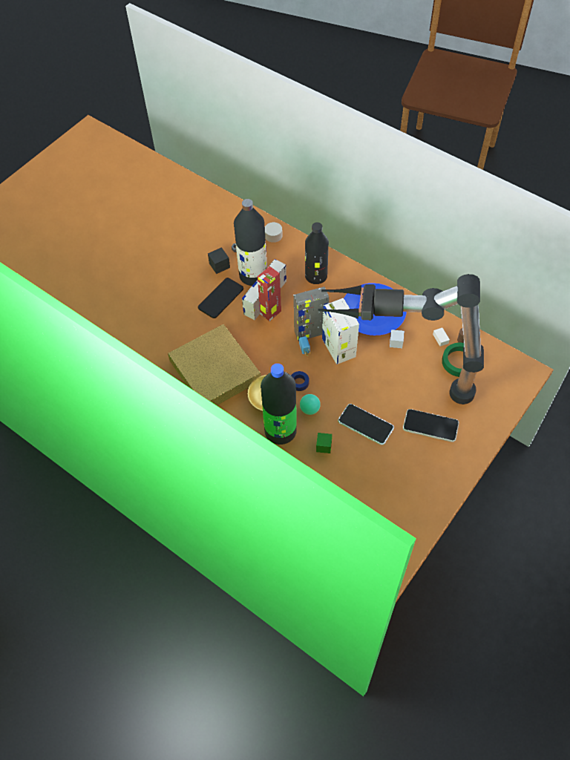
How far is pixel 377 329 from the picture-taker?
7.779 feet

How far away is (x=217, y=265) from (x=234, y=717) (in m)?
1.483

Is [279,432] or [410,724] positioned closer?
[279,432]

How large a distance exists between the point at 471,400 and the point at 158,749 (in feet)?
5.016

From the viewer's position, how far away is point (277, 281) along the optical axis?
2297 millimetres

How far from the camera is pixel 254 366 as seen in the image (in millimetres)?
2276

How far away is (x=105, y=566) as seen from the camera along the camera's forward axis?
2.968 meters

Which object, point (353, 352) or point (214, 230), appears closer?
point (353, 352)

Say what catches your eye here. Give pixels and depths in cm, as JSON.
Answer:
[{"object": "cube", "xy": [396, 338], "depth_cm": 232.3}, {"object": "phone", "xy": [220, 297], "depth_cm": 244.9}]

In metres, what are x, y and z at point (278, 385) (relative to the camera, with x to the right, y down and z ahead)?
(-0.015, 0.014, 1.972)

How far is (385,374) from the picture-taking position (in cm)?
230.3

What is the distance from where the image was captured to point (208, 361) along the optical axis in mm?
2288

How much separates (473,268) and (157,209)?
1.051 m

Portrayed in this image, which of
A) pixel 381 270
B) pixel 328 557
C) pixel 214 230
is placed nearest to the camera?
pixel 328 557

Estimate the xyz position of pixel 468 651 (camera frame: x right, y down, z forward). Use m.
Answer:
(0.631, 0.931, 2.783)

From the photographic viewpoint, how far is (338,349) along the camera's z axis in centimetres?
225.7

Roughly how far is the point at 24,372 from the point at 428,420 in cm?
120.3

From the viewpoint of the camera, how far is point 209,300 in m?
2.445
